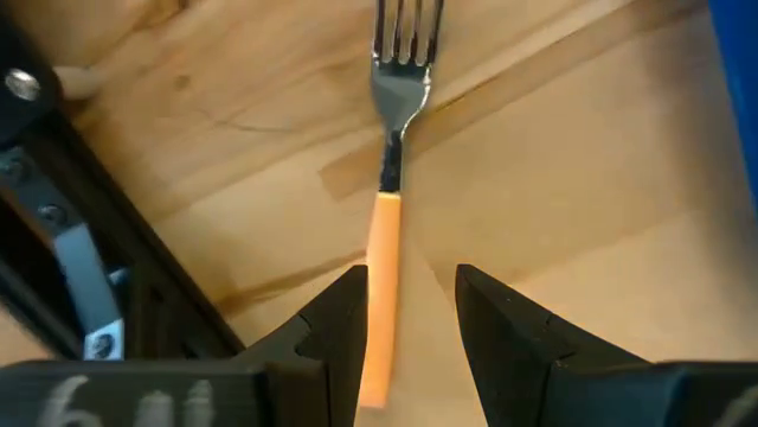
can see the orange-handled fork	true
